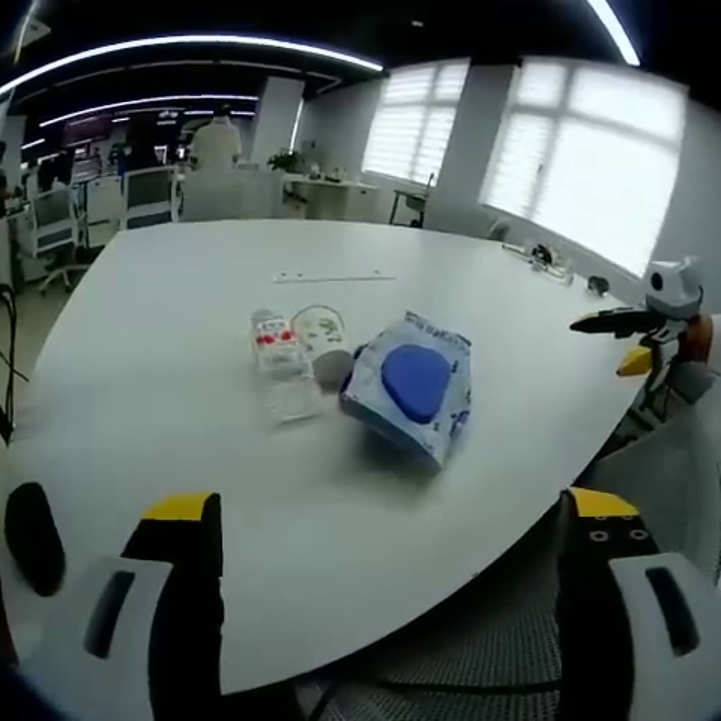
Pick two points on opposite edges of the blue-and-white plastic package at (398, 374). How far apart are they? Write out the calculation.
Actual size ≈ 14.0 cm
Edge pixels: (358, 353), (470, 411)
Size in the image = √((470 - 358)² + (411 - 353)²) = 126 px
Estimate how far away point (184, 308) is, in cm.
43.9
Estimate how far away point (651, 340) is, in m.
0.26
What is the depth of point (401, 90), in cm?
329.8
